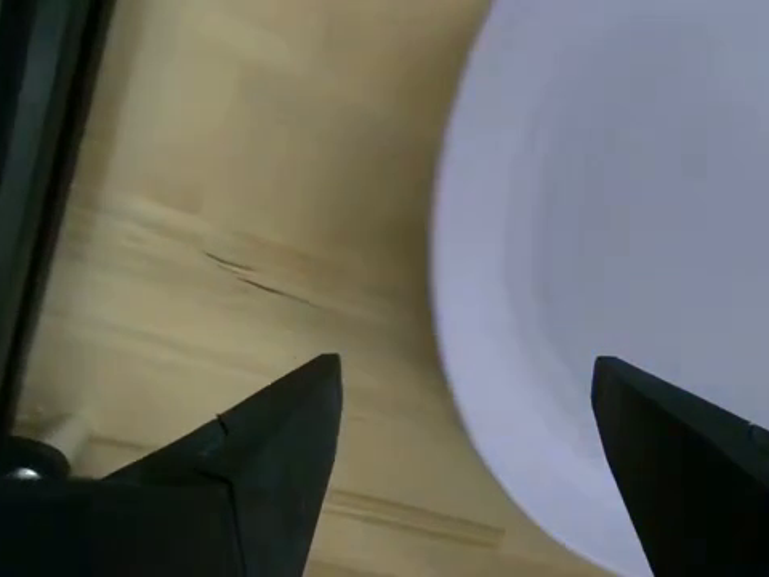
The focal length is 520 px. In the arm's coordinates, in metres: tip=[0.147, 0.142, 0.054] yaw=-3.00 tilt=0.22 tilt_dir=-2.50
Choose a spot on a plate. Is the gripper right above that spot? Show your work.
Plate: pixel (686, 194)
Where the gripper would land: (445, 338)
Offset right in the image: about 0.088 m
Offset up in the image: about 0.035 m
Image right, in the arm's axes = (cos(yaw), sin(yaw)) = (cos(-3.00), sin(-3.00)) = (-0.990, -0.141)
Image up, in the arm's axes = (-sin(yaw), cos(yaw)) = (0.141, -0.990)
Move = offset right * image right + offset up * image up = 0.088 * (-0.990, -0.141) + 0.035 * (0.141, -0.990) = (-0.082, -0.047) m
Target = tip + move = (0.147, 0.142) + (-0.082, -0.047) = (0.065, 0.095) m
Length of the move = sqrt((-0.082)^2 + (-0.047)^2) = 0.095 m
Lined up (within 0.02 m)? 0.095 >= 0.02, so no
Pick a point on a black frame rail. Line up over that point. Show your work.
Black frame rail: pixel (31, 39)
Where the gripper would land: (445, 338)
Offset right in the image: about -0.095 m
Offset up in the image: about 0.073 m
Image right, in the arm's axes = (cos(yaw), sin(yaw)) = (cos(-3.00), sin(-3.00)) = (-0.990, -0.141)
Image up, in the arm's axes = (-sin(yaw), cos(yaw)) = (0.141, -0.990)
Move = offset right * image right + offset up * image up = -0.095 * (-0.990, -0.141) + 0.073 * (0.141, -0.990) = (0.104, -0.059) m
Target = tip + move = (0.147, 0.142) + (0.104, -0.059) = (0.251, 0.083) m
Length of the move = sqrt(0.104^2 + (-0.059)^2) = 0.120 m
Lined up to begin with (within 0.02 m)? 0.120 >= 0.02, so no
